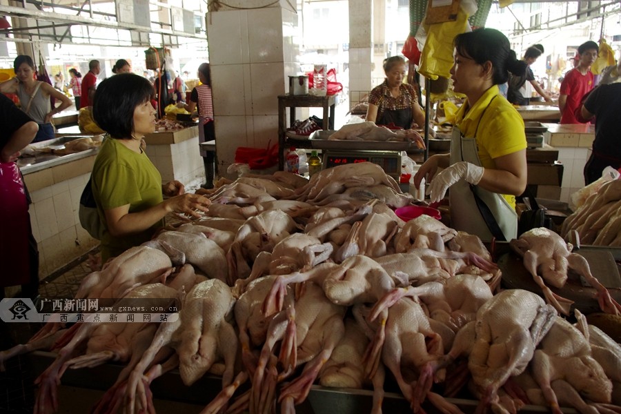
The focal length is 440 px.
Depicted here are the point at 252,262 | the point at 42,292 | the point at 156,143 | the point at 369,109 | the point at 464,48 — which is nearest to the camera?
the point at 252,262

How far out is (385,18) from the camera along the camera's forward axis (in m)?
17.6

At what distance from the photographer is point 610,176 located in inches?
141

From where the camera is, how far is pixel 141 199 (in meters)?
2.28

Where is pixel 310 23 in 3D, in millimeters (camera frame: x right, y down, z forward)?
(-18, -9371, 22750)

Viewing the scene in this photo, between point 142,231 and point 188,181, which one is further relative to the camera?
point 188,181

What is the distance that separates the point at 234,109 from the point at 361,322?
3594 mm

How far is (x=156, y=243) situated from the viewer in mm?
1877

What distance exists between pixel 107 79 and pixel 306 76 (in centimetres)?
241

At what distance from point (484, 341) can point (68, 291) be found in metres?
4.08

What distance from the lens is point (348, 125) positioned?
11.6 ft

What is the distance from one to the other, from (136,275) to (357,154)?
2011 millimetres

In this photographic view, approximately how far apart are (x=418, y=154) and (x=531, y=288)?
3.15 meters

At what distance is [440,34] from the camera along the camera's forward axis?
9.76 ft

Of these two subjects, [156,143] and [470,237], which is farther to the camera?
[156,143]

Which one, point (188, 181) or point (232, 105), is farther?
point (188, 181)

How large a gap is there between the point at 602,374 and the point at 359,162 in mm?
2104

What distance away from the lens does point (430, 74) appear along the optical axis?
3.08 meters

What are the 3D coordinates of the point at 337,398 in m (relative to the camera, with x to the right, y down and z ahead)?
(0.07, 0.54, 1.25)

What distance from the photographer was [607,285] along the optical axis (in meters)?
1.68

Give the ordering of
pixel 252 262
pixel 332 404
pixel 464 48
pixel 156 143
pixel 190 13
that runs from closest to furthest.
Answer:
pixel 332 404
pixel 252 262
pixel 464 48
pixel 156 143
pixel 190 13

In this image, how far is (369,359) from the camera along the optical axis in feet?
4.34

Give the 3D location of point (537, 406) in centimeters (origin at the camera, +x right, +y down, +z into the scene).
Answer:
(61, 53, 119)
